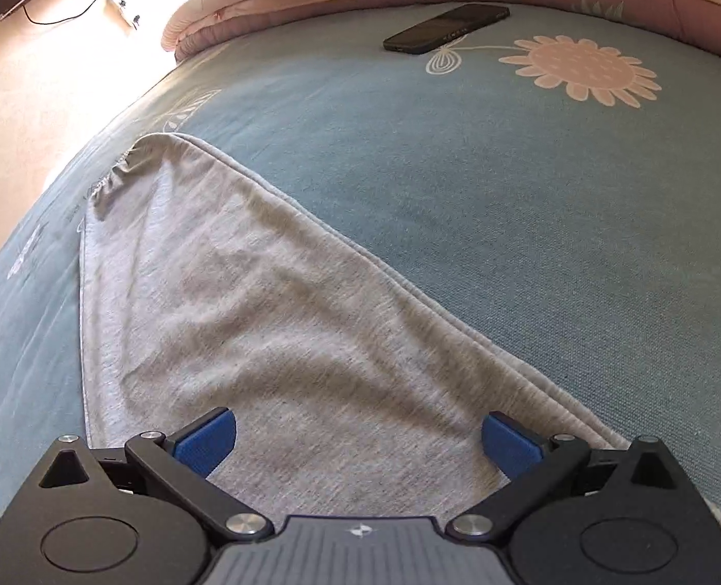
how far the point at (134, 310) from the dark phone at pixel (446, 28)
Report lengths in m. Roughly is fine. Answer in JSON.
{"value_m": 0.43}
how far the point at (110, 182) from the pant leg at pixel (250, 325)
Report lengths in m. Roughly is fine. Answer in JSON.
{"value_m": 0.35}
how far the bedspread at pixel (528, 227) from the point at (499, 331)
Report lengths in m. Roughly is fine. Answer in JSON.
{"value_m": 0.06}
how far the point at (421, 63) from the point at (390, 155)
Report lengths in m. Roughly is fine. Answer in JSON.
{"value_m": 0.15}
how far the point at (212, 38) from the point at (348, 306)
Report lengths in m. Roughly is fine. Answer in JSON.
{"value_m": 0.94}
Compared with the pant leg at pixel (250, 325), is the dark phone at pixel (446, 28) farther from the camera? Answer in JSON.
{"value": true}
